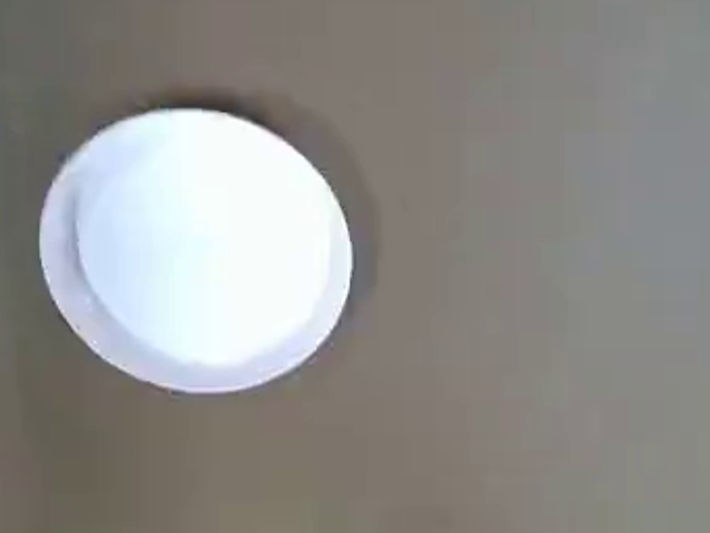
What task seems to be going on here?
No clear task can be made out from this view.
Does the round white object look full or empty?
It looks empty, with nothing visible on it.
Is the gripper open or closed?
Can't tell, no gripper in view
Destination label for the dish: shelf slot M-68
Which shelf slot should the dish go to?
The dish should go to shelf slot M-68.
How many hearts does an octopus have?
Three hearts
Let me know the depth of the plate at (196, 250).
~480 millimetres
what is distance between the point at (409, 28) and the point at (609, 63)
~107 millimetres
Determine the distance from the plate at (196, 250) to the point at (400, 398).
~166 millimetres
